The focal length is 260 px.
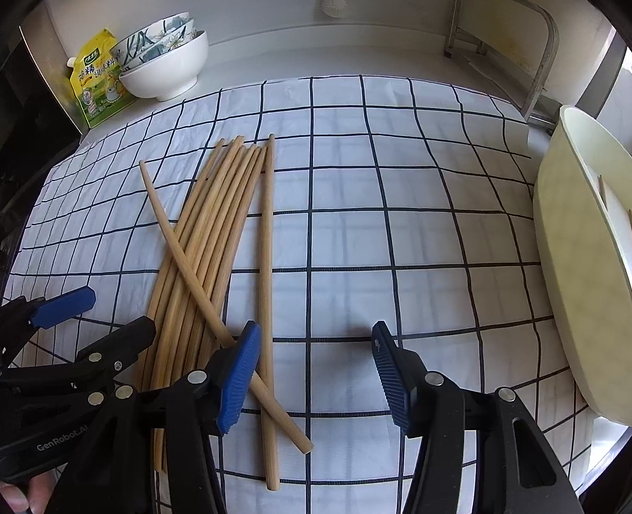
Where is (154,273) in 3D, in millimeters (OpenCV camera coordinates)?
(-108, 10, 146)

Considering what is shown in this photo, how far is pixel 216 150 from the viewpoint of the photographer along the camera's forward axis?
0.193 m

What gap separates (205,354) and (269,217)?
0.291 feet

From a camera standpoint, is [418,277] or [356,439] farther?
[418,277]

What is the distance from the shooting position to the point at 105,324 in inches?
5.26

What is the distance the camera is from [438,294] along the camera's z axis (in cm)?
13.0

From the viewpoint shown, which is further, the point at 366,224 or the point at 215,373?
the point at 366,224

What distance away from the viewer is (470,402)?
0.065 metres

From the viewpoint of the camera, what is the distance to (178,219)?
0.159 meters

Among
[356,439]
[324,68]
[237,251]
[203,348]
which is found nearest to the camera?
[356,439]

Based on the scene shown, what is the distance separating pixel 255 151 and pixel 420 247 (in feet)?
0.454

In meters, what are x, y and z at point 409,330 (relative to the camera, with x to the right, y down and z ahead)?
(0.048, 0.038, 0.123)

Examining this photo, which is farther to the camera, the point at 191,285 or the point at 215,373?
the point at 191,285

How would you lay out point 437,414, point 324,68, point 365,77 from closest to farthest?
point 437,414
point 365,77
point 324,68

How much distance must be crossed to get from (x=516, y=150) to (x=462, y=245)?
5.98 inches

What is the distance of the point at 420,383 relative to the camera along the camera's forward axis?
7.2 centimetres

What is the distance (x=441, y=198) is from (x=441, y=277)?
0.190 feet

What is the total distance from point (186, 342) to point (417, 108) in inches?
10.07

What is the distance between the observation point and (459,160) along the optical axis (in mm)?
174

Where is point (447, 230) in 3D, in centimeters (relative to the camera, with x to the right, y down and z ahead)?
(8.3, -1.7, 14.6)

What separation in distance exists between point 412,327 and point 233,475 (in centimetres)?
12.7

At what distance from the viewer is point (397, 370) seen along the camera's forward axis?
8.0 centimetres

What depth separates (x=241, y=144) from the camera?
18.8 cm
